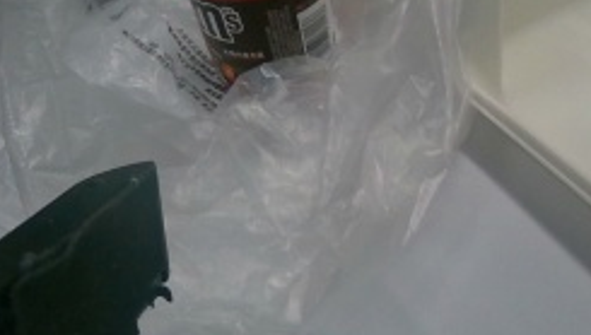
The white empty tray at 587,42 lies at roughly 240 mm from the camera.
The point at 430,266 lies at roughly 185 mm from the camera.
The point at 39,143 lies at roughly 206 mm from the camera.
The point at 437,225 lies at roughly 195 mm from the camera.
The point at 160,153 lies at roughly 212 mm from the camera.
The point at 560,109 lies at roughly 217 mm from the camera.
